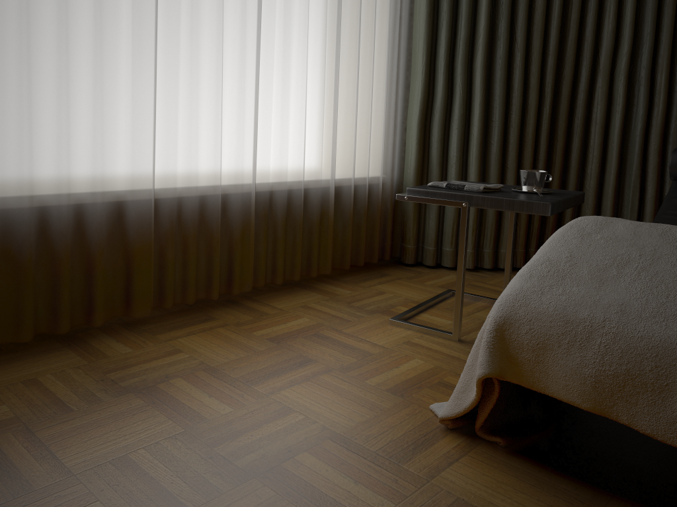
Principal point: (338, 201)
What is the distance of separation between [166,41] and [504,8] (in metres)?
1.73

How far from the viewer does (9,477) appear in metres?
1.18

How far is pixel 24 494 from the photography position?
1.13 m

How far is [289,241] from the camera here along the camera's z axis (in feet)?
8.48

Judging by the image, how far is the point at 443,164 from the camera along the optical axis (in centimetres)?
309

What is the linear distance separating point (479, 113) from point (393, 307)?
45.5 inches

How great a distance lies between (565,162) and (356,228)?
123 cm

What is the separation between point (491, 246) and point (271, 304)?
129 centimetres

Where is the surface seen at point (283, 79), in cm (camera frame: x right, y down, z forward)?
(-23, -50, 242)

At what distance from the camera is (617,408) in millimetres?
1133

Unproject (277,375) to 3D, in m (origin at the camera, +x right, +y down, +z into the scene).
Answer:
(-0.18, 0.51, 1.70)

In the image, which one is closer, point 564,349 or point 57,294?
point 564,349

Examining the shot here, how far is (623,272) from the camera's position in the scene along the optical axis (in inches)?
51.7

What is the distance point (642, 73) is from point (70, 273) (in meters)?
2.83

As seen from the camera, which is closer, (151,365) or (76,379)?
(76,379)

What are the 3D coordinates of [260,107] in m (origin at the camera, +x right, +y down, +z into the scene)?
(-0.32, -0.38, 2.39)

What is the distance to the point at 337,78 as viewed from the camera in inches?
104

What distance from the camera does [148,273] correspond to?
2.05 meters

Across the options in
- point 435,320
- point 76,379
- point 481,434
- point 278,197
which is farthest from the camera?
point 278,197

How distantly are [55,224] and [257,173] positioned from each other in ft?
2.74

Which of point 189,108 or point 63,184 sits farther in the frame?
point 189,108

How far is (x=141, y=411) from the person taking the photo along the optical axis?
4.80ft

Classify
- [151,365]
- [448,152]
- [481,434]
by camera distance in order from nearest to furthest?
1. [481,434]
2. [151,365]
3. [448,152]
